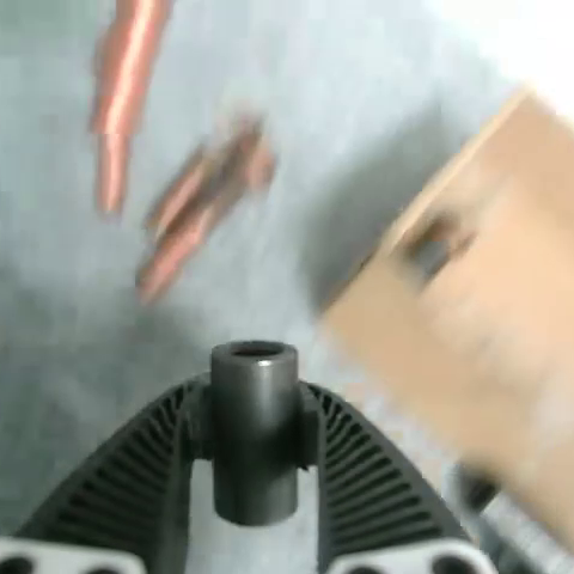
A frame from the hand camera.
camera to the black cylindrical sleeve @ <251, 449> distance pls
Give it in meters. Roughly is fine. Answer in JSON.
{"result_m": 0.11}
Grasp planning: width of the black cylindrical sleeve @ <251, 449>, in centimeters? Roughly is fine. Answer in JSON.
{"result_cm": 2}
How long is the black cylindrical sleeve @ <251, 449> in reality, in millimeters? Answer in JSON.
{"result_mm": 39}
